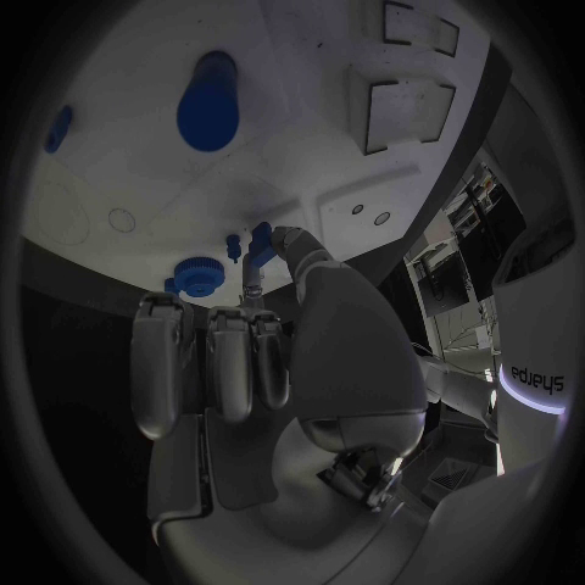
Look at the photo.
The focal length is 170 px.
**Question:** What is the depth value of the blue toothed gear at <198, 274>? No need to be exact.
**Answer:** 6 inches

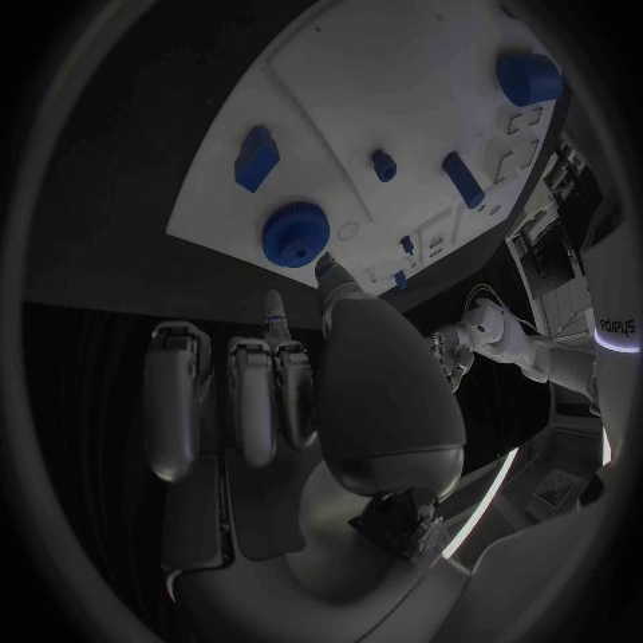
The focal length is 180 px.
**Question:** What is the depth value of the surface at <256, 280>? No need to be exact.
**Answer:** 8 inches

